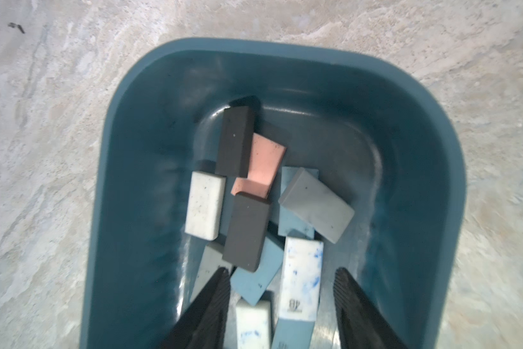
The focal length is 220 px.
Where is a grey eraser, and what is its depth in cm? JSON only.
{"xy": [315, 212], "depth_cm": 13.3}
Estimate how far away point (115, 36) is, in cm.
18.5
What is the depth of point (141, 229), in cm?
13.4
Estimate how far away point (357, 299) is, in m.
0.07
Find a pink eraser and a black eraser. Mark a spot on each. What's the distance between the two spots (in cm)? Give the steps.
Pink eraser: at (266, 162), depth ~ 14.8 cm
Black eraser: at (237, 142), depth ~ 14.5 cm
Offset across the image ~ 2.3 cm
Depth offset = 14.8 - 14.5 = 0.3 cm
Straight-line distance = sqrt(offset across the image**2 + depth offset**2) = sqrt(2.3**2 + 0.3**2) = 2.3 cm
